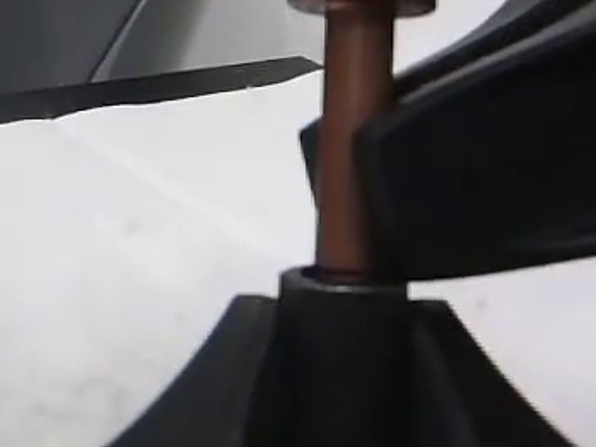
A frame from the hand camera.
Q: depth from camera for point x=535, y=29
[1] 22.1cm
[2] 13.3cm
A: 2
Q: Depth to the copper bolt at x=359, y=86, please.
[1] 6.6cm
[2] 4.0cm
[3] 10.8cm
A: 3
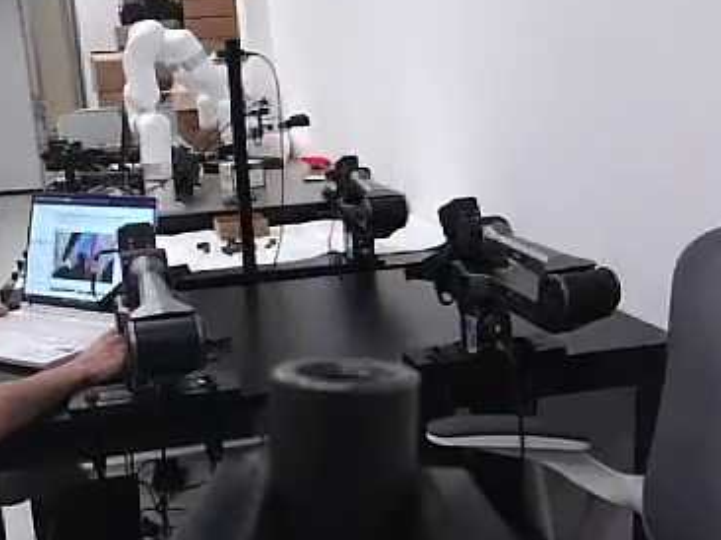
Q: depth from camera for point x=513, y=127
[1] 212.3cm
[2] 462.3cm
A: 1
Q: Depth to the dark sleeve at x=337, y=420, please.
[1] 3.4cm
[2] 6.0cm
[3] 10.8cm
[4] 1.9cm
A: 3
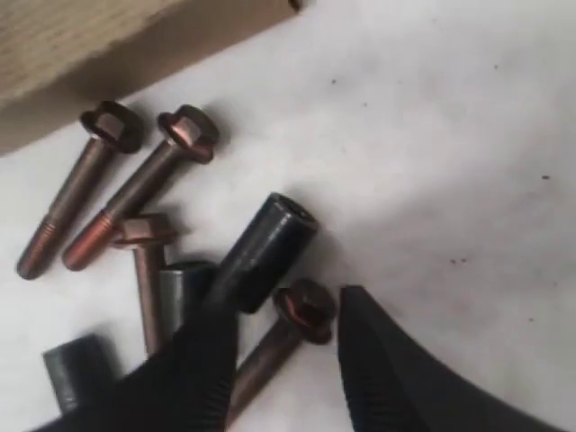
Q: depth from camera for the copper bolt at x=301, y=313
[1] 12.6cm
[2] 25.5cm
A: 1
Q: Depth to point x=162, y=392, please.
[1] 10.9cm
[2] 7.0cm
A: 2
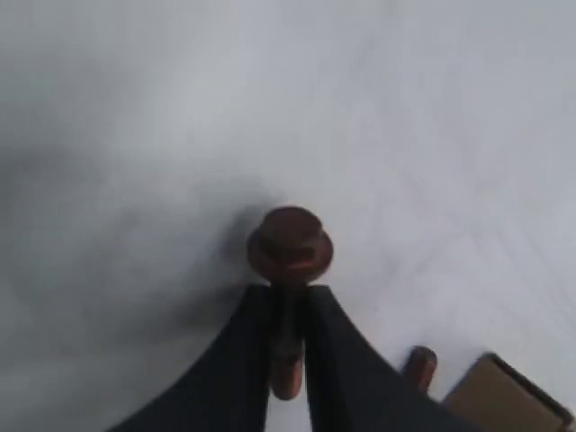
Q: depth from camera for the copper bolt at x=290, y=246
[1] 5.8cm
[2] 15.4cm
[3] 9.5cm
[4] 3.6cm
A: 3
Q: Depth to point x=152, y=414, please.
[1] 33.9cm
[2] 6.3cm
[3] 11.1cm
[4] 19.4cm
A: 2
